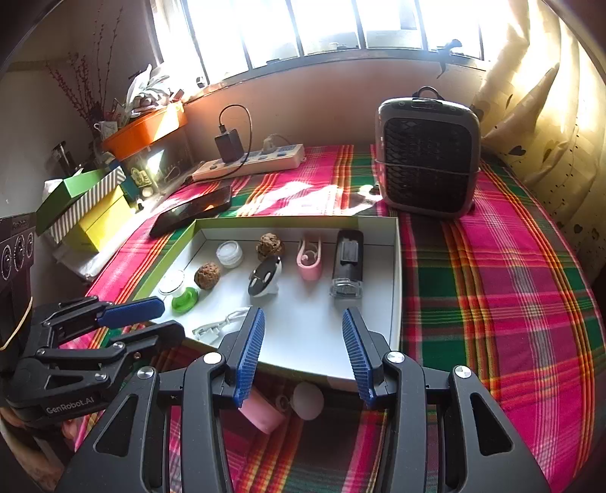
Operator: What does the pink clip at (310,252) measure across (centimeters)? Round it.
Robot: 2 cm
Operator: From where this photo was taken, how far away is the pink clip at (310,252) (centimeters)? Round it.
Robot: 22 cm
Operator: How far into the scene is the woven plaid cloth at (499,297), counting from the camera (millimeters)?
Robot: 153 mm
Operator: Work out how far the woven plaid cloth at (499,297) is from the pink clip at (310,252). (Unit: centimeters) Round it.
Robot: 19 cm
